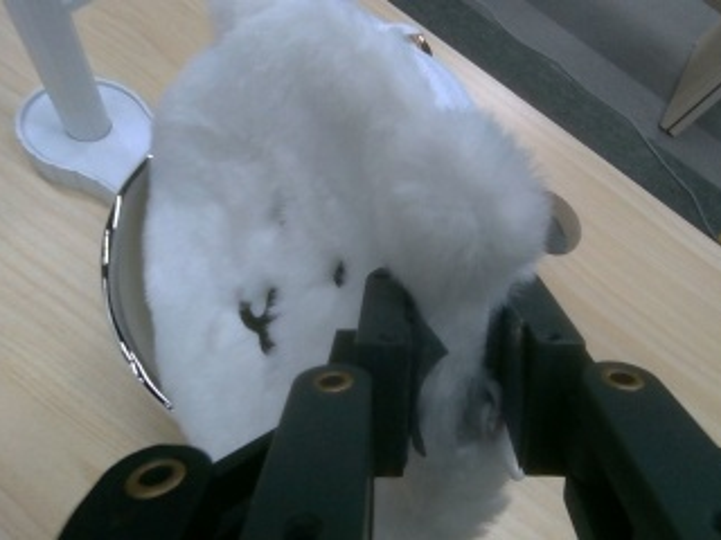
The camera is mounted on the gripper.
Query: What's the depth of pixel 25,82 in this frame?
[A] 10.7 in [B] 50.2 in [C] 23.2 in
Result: A
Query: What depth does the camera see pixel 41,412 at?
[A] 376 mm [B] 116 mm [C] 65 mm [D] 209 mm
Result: D
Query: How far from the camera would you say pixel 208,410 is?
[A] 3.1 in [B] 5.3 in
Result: B
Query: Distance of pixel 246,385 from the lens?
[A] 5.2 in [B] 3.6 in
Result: A
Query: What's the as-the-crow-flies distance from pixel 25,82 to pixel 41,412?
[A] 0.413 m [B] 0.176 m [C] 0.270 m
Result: B
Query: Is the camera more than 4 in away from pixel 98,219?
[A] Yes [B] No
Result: A
